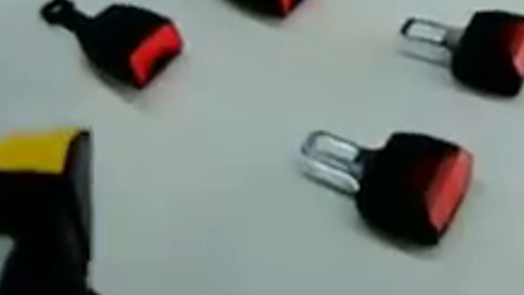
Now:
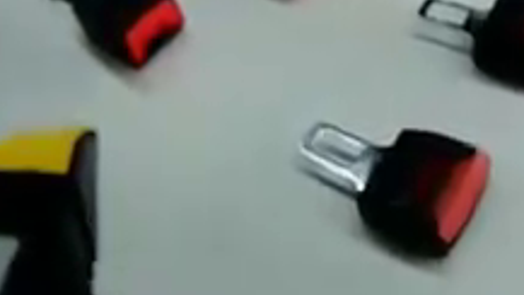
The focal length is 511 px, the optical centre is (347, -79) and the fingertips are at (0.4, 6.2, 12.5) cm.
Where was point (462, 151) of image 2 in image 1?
[447, 149]
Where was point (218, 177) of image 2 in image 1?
[222, 184]
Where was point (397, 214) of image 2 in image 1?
[391, 208]
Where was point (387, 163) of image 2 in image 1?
[379, 163]
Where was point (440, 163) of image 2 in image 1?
[428, 160]
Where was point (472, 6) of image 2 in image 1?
[449, 24]
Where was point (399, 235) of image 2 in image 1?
[393, 227]
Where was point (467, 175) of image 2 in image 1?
[452, 171]
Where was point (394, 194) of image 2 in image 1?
[387, 191]
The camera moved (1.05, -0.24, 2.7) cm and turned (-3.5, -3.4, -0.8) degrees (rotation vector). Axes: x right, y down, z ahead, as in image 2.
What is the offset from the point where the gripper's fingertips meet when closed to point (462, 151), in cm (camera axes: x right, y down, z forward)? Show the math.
Same point in image 1: (447, 149)
Lens distortion: significant, but it mostly cancels in the depth
With the camera's turn undone = (447, 149) rotated by (3.5, 3.4, 0.8) degrees = (473, 117)
Shift in y = 117 - 151 = -34 px
Pixels from centre = 117 - (-79) = 196 px
Depth = (focal length × move down - pixels from centre × move ahead) / shift = (511 × (-0.24) - 196 × 2.7) / (-34) = (-122.64 - 529.2) / (-34) = -651.84 / (-34) = 19.2 cm
Right of the camera ≈ 4.7 cm
Down from the camera ≈ 9.5 cm
From the fingertips = (right, down, depth) - fingertips = (4.7, 9.5, 19.2) - (0.4, 6.2, 12.5) = (4.3, 3.3, 6.7) cm
Would the fingertips close on that exact spot? no
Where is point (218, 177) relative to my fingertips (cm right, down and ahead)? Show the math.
Same point in image 1: (222, 184)
Lens distortion: significant, but it mostly cancels in the depth
With the camera's turn undone = (222, 184) rotated by (3.5, 3.4, 0.8) degrees = (254, 141)
Shift in x = 254 - 218 = 36 px
Pixels from centre = 254 - 347 = -93 px
Depth = (focal length × move right - pixels from centre × move ahead) / shift = (511 × 1.05 - (-93) × 2.7) / 36 = (536.55 - (-251.1)) / 36 = 787.65 / 36 = 21.9 cm
Right of the camera ≈ -6.2 cm
Down from the camera ≈ 12.4 cm
From the fingertips = (right, down, depth) - fingertips = (-6.2, 12.4, 21.9) - (0.4, 6.2, 12.5) = (-6.6, 6.2, 9.4) cm
Would the fingertips close on that exact spot? no
